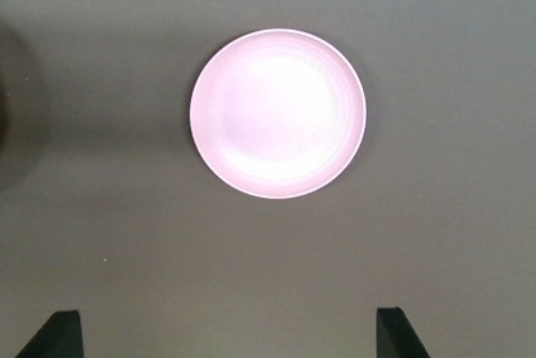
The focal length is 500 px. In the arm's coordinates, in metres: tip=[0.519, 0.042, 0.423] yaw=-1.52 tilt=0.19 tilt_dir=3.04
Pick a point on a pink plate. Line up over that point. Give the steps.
Pink plate: at (278, 101)
Spot straight below the gripper: (259, 79)
Error right in the picture ~ 0.021 m
Error up in the picture ~ -0.024 m
Picture right, in the arm's axes = (cos(yaw), sin(yaw)) = (cos(-1.52), sin(-1.52)) = (0.051, -0.999)
Picture up, in the arm's axes = (-sin(yaw), cos(yaw)) = (0.999, 0.051)
Move = error right * picture right + error up * picture up = 0.021 * (0.051, -0.999) + (-0.024) * (0.999, 0.051) = (-0.023, -0.022) m
Target = tip + move = (0.519, 0.042) + (-0.023, -0.022) = (0.496, 0.020) m
Distance to move = sqrt((-0.023)**2 + (-0.022)**2) = 0.032 m
Lined up before moving (within 0.02 m)? 0.032 >= 0.02, so no
